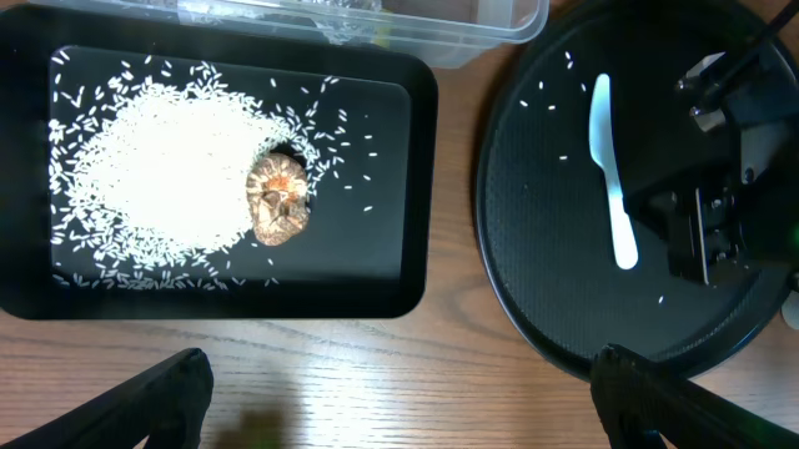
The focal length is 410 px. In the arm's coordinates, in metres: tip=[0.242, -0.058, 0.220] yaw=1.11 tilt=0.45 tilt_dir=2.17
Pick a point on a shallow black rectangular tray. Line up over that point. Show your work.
Shallow black rectangular tray: at (351, 266)
Spot straight below the gripper: (334, 247)
Gap right in the image ≈ 0.013 m
Gap up in the image ≈ -0.016 m
Image right, in the arm's axes = (cos(yaw), sin(yaw)) = (cos(1.11), sin(1.11)) = (0.445, 0.896)
Image up, in the arm's axes = (-sin(yaw), cos(yaw)) = (-0.896, 0.445)
Move = gap right × image right + gap up × image up = 0.013 × (0.445, 0.896) + (-0.016) × (-0.896, 0.445) = (0.020, 0.005) m
Goal = tip + move = (0.242, -0.058) + (0.020, 0.005) = (0.262, -0.053) m
Length of the move = √(0.020² + 0.005²) = 0.021 m
Lined up to begin with (within 0.02 m)? 0.021 ≥ 0.02, so no
